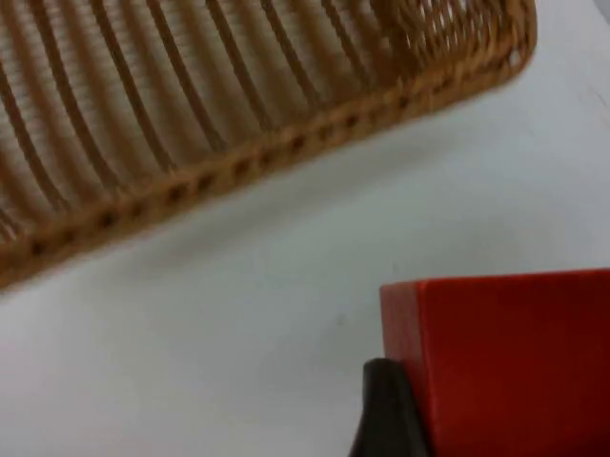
Q1. At which pixel can you see the basket, and how far away, in mm?
A1. 239,114, 443 millimeters

Q2. What's the distance from my viewpoint to the spot at pixel 108,71? A rough figure will do.
A2. 444 millimeters

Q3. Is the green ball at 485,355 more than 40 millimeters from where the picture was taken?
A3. Not in frame

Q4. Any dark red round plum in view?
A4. No

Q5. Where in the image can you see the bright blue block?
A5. Not in frame

Q6. Give me the direct distance from the red block at 515,362 to the spot at pixel 436,384. A rough figure will do.
A6. 13 millimeters

Q7. Camera distance of the spot at pixel 172,117? A rough figure will do.
A7. 438 millimeters

